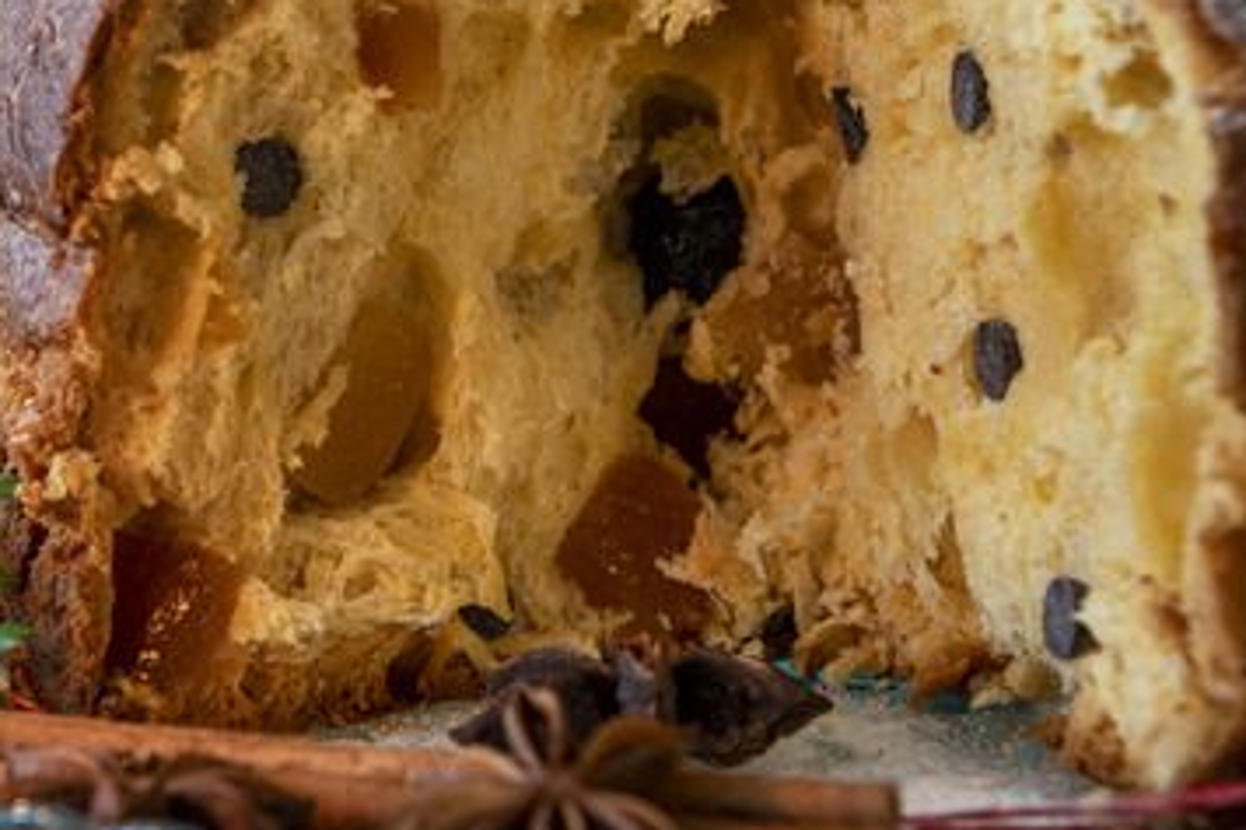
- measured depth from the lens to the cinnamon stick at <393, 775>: 299 millimeters.
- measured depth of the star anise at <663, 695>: 317 millimeters.
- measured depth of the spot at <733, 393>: 369 millimeters.
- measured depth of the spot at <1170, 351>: 307 millimeters.
